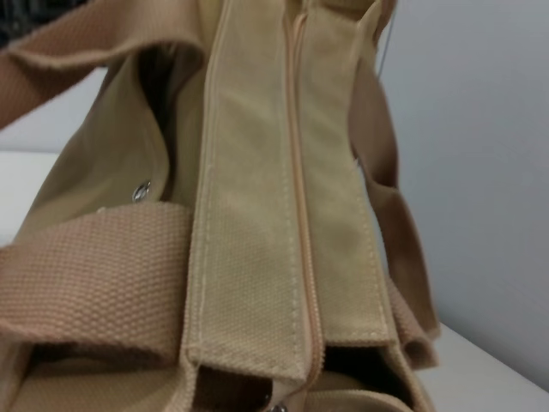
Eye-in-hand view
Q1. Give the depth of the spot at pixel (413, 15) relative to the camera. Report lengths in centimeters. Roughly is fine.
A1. approx. 55 cm

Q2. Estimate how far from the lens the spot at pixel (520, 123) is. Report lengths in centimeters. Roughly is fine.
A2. approx. 46 cm

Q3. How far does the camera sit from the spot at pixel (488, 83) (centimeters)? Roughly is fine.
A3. approx. 48 cm

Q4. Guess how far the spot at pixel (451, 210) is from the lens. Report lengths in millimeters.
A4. approx. 520 mm

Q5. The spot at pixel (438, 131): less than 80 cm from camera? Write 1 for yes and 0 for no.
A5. 1

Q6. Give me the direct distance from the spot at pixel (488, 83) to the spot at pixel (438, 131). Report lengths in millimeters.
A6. approx. 66 mm

